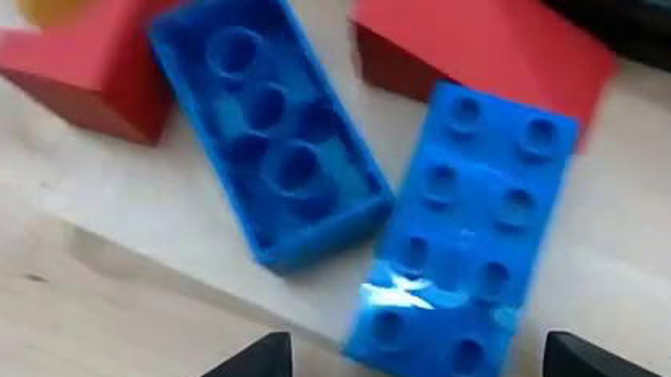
What is the lateral distance, with direction, from the gripper tips to the red block at pixel x=452, y=28, in cm?
Right by 0.9 cm.
Tell me the sideways distance I'd have to cover to line up with the blue block at pixel x=306, y=190.
1) right by 2.3 cm 2) left by 2.3 cm
2)
Forward gap along the gripper's pointing direction between gripper tips and the blue block at pixel x=306, y=190, in cm?
1.5 cm.
What's the depth of the red block at pixel x=452, y=28 in this frame?
1) 20.8 cm 2) 36.0 cm 3) 12.0 cm 4) 6.9 cm
3)
